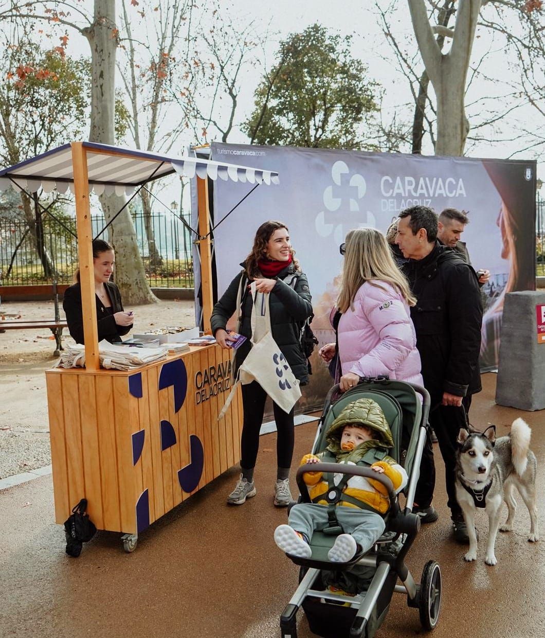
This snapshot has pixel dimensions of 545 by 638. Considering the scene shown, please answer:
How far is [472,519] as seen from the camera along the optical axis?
12.4 feet

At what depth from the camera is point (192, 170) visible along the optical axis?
4.09 m

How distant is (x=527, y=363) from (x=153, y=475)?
453cm

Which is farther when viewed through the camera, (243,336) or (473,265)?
(473,265)

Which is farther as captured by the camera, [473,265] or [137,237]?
[137,237]

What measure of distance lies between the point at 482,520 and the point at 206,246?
115 inches

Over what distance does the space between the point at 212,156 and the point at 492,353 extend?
5163 mm

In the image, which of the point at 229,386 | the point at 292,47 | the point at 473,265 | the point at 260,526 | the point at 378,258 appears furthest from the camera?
the point at 292,47

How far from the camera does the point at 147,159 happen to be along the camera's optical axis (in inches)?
161

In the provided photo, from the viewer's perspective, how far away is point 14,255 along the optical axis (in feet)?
69.9

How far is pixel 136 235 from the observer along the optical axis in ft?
61.5

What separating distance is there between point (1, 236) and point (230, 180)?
19.5 metres

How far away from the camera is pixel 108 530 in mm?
4051

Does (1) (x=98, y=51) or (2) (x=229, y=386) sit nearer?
(2) (x=229, y=386)

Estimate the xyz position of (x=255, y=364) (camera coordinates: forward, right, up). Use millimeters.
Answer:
(4461, -116, -303)

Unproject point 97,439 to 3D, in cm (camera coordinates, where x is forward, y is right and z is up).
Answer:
(399, -106, -72)

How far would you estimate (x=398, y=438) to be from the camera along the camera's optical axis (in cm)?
312

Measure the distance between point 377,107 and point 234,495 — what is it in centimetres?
2117

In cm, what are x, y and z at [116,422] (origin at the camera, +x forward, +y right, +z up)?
(393, -92, -61)

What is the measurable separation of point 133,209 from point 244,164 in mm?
23072

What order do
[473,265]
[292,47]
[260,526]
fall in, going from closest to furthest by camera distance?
1. [260,526]
2. [473,265]
3. [292,47]

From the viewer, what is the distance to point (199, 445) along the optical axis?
4727 mm

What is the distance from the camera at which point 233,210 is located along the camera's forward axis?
5.87 metres
